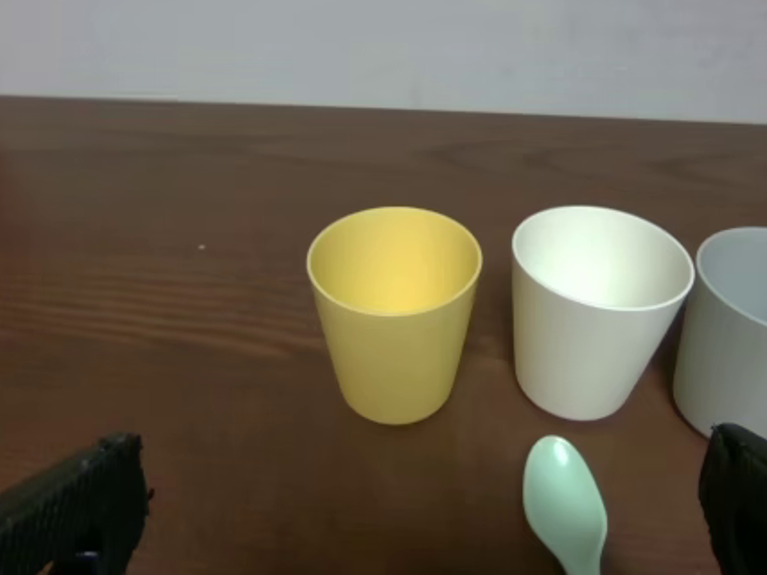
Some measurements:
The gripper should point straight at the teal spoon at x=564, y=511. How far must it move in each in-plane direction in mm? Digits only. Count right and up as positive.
(63, -126)
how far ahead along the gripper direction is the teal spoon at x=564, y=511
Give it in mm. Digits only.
96
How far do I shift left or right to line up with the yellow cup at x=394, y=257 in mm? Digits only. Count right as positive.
-8
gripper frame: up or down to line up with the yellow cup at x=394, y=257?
down
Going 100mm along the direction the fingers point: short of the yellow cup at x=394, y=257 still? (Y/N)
Y
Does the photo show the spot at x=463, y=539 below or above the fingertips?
below
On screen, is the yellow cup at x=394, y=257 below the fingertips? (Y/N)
N
